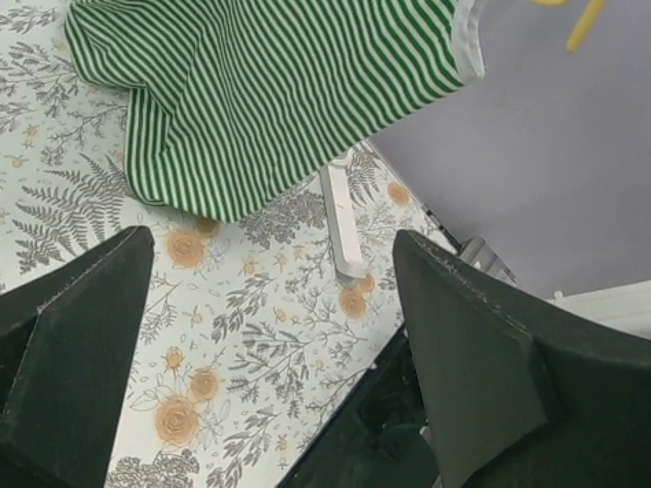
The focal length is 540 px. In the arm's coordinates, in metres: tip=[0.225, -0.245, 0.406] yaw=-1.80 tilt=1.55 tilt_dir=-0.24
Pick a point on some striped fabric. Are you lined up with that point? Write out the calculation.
Striped fabric: pixel (257, 76)
Spot straight below the gripper: (19, 465)
Offset right in the image ≈ 0.089 m
Offset up in the image ≈ 0.305 m
Image right, in the arm's axes = (cos(yaw), sin(yaw)) = (cos(-1.80), sin(-1.80)) = (-0.227, -0.974)
Image up, in the arm's axes = (-sin(yaw), cos(yaw)) = (0.974, -0.227)
Move = offset right × image right + offset up × image up = 0.089 × (-0.227, -0.974) + 0.305 × (0.974, -0.227) = (0.277, -0.156) m
New position = tip + move = (0.225, -0.245) + (0.277, -0.156) = (0.502, -0.401) m
Length of the move = √(0.277² + (-0.156)²) = 0.318 m
Lined up (within 0.02 m)? 0.318 ≥ 0.02, so no
